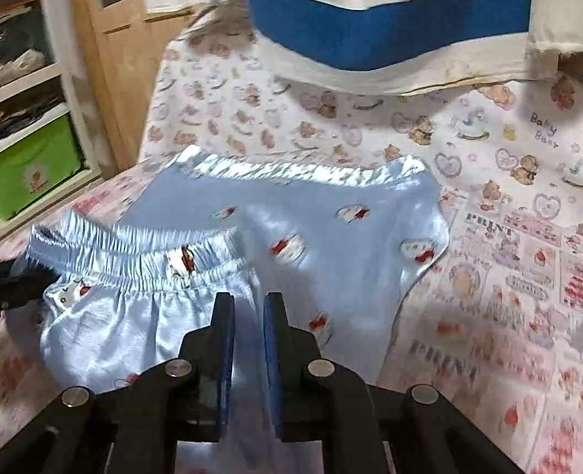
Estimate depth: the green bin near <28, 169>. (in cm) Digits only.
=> 89.8
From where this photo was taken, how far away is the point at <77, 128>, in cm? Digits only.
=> 100.8
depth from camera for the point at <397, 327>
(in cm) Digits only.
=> 21.7
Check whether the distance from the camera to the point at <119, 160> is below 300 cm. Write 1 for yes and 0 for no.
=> 1
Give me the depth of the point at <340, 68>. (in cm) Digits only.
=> 28.1
